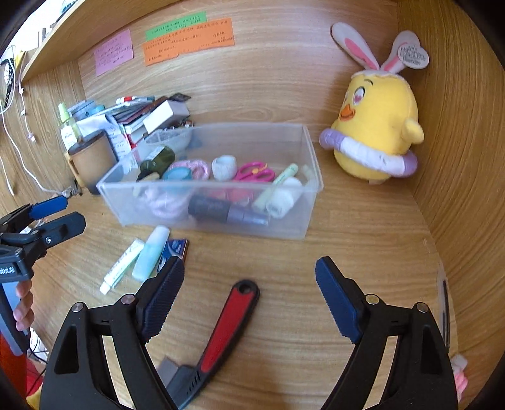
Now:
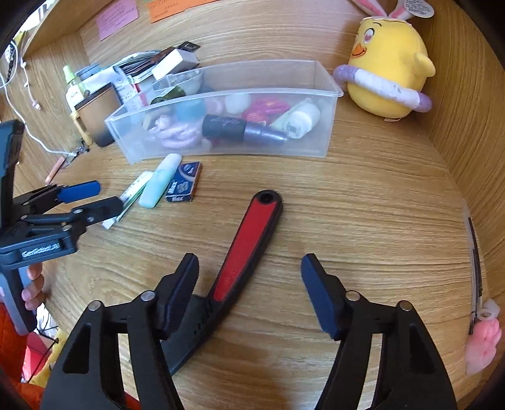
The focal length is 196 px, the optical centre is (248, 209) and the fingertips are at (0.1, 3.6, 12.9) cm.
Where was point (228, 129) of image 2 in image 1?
[212, 213]
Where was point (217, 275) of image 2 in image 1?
[203, 351]
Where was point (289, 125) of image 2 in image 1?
[270, 205]
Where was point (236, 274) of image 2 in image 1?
[220, 350]
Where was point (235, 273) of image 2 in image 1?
[219, 349]
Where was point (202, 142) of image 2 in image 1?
[189, 217]
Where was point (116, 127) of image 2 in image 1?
[108, 192]
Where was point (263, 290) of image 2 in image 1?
[241, 363]
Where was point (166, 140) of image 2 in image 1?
[155, 210]
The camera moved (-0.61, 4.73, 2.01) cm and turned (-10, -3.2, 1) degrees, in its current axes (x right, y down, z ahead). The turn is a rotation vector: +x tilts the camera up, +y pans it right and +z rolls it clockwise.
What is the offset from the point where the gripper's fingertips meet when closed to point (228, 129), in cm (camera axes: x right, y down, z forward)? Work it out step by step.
Match in image 1: (212, 213)
Lens distortion: too large to triangulate
Depth by eye ≈ 17.7 cm
Right of the camera ≈ -2.0 cm
Down from the camera ≈ -7.7 cm
From the fingertips = (right, down, depth) - fingertips = (-2.0, -7.7, 17.7) - (0.1, 3.6, 12.9) = (-2.1, -11.3, 4.8) cm
Between the fingers? no
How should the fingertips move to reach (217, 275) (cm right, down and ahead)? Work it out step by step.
Match in image 1: (203, 351)
Lens distortion: too large to triangulate
Depth by eye ≈ 11.6 cm
Right of the camera ≈ -2.0 cm
Down from the camera ≈ 4.2 cm
From the fingertips = (right, down, depth) - fingertips = (-2.0, 4.2, 11.6) - (0.1, 3.6, 12.9) = (-2.1, 0.6, -1.3) cm
Between the fingers? maybe
